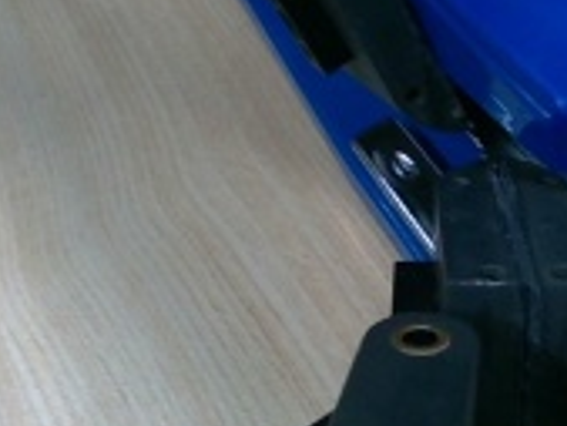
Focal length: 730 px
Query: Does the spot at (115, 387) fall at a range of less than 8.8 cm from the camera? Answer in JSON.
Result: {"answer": false}
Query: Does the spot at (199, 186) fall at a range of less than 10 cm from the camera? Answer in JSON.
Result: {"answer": false}
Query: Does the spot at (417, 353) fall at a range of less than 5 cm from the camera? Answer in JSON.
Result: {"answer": false}
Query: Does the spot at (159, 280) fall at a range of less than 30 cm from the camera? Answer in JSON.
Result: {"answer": true}
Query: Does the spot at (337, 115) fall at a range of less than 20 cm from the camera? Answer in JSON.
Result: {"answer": true}
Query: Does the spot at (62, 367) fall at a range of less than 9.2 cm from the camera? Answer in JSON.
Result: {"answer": false}
